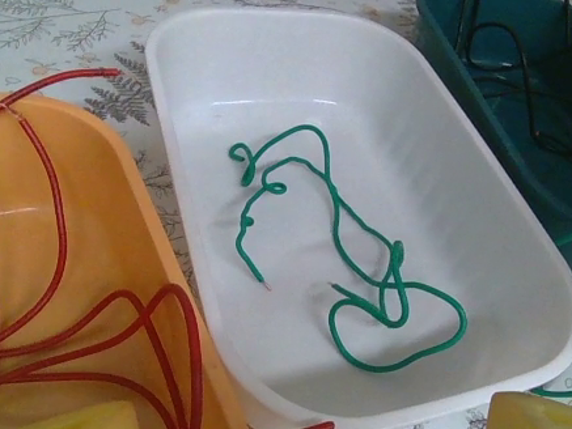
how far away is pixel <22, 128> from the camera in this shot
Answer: 0.224 m
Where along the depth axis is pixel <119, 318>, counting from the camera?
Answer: 0.231 m
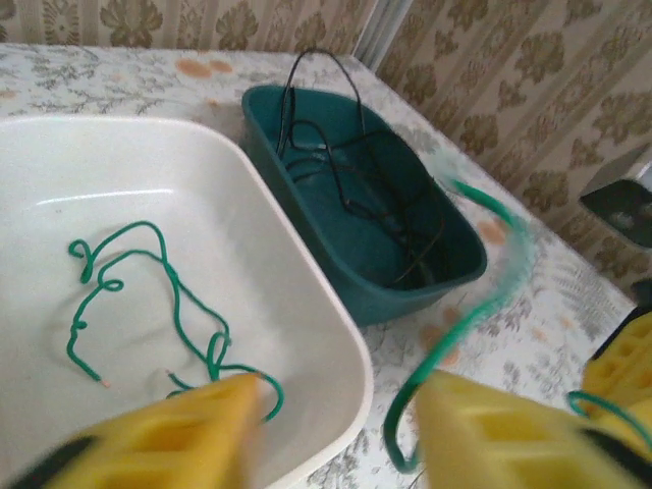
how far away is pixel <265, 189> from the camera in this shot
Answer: 0.271 m
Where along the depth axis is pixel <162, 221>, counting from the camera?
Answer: 0.296 m
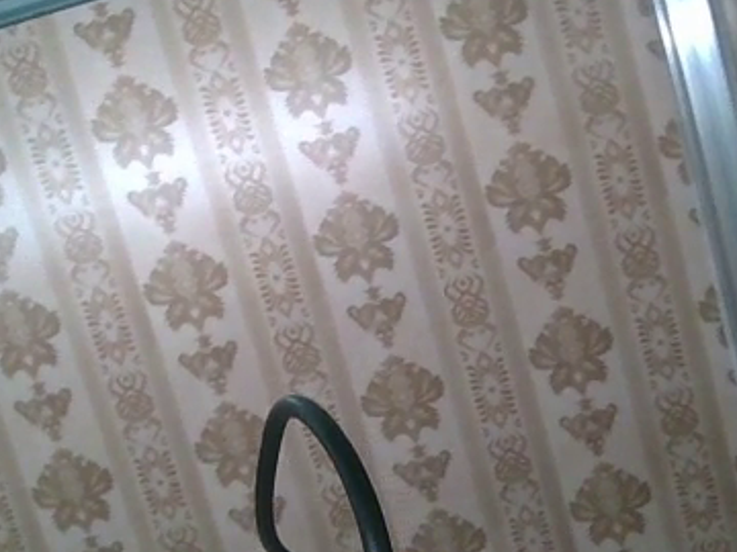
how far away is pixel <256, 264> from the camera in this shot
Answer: 0.637 m
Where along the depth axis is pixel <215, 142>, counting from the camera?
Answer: 0.628 m
